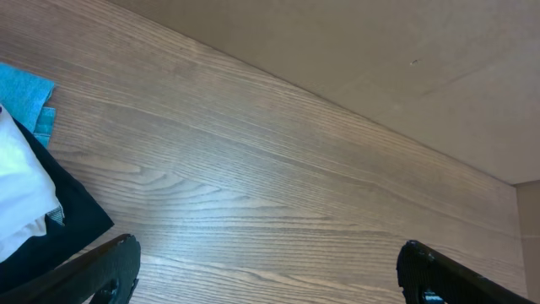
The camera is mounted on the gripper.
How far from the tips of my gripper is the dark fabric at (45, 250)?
That's about 0.367 metres.
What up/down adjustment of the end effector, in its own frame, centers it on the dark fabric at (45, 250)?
Shift 0.178 metres down.
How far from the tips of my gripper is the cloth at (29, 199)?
That's about 0.310 metres.
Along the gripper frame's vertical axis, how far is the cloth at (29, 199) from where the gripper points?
It's 0.094 metres down in the gripper's frame.
